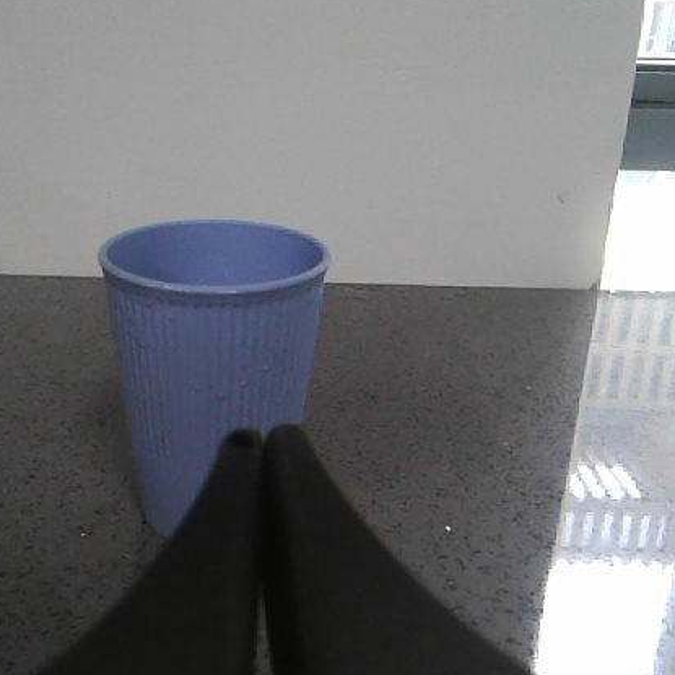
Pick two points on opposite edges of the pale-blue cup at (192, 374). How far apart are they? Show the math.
Actual size ~ 6.7 cm
Edges: (122, 386), (314, 354)
Size in the image = sqrt((314 - 122)**2 + (386 - 354)**2) = 195 px
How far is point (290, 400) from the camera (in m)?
0.265
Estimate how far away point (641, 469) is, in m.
0.356
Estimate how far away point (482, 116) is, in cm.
52.8
